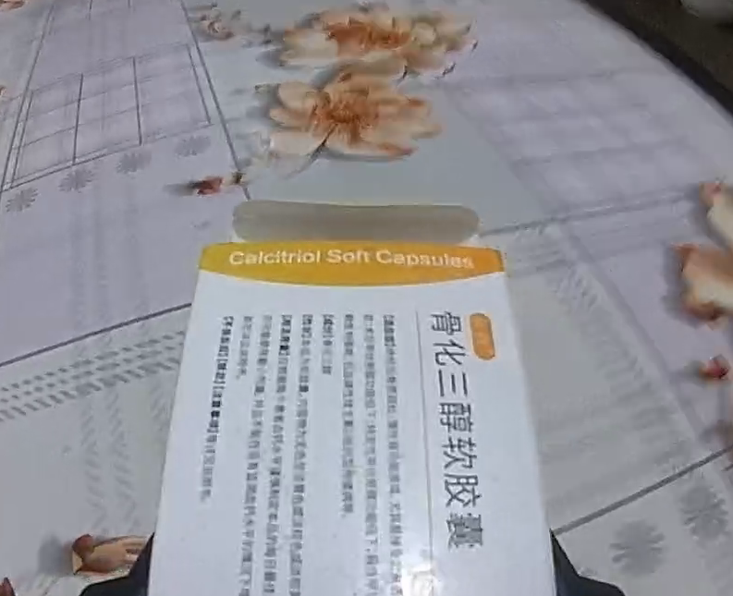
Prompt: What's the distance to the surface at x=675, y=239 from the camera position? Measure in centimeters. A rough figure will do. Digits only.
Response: 19

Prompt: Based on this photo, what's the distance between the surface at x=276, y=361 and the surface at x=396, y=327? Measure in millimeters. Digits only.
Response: 26

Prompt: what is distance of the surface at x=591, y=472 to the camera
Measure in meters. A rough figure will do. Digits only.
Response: 0.13

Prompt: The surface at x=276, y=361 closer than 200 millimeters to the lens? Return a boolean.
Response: True

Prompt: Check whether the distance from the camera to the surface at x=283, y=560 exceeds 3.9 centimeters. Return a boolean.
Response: True

